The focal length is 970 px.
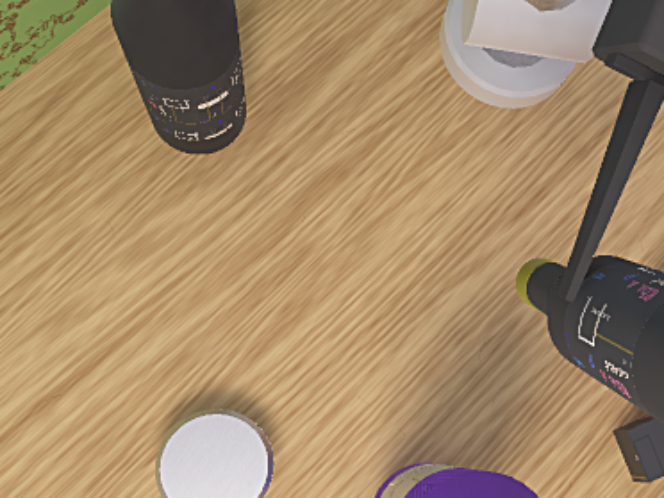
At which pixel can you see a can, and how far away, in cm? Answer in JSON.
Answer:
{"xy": [215, 466], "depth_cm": 73.0}

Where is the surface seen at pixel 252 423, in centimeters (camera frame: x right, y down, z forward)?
(-5.8, 13.2, 74.0)

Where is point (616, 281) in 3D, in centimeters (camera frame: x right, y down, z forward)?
(12.8, 1.4, 42.5)

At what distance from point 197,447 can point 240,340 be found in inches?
3.70

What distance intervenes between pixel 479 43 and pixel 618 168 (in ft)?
1.10

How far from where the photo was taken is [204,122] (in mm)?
735

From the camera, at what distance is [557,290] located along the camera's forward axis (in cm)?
46.8

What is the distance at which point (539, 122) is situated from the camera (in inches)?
32.81

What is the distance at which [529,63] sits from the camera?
798 mm

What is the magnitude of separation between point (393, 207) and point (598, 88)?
0.713 feet

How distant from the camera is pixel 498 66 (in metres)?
0.80

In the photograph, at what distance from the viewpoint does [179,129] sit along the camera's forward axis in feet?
2.46

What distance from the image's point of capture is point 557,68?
0.81 meters

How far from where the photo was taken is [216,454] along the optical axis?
0.73 meters
